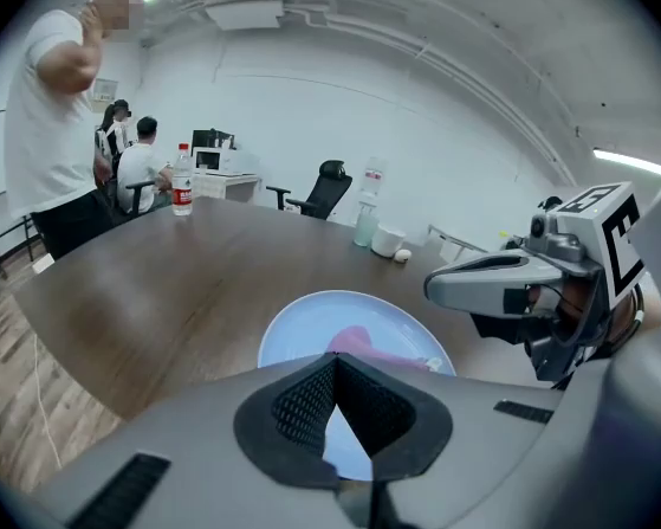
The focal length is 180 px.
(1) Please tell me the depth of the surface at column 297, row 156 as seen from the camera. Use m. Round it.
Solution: 2.3
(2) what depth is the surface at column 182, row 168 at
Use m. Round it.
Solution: 0.4
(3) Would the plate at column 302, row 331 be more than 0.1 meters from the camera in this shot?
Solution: Yep.
